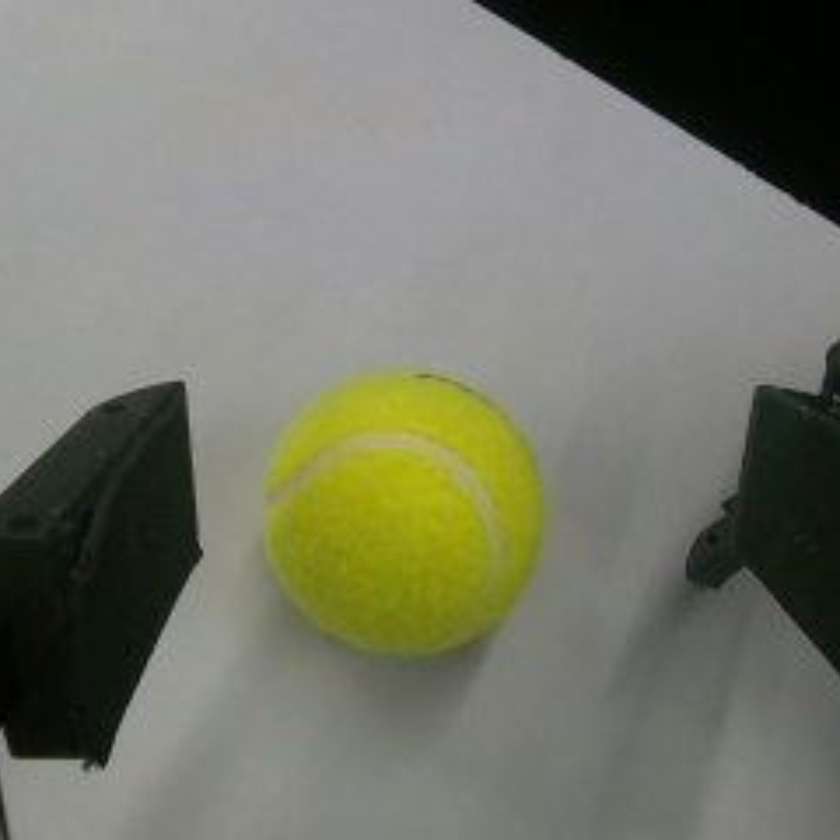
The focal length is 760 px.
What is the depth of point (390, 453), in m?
0.157
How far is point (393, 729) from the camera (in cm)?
19.2
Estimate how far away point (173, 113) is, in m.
0.260
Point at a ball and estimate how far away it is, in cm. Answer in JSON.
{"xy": [404, 512], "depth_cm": 15.5}
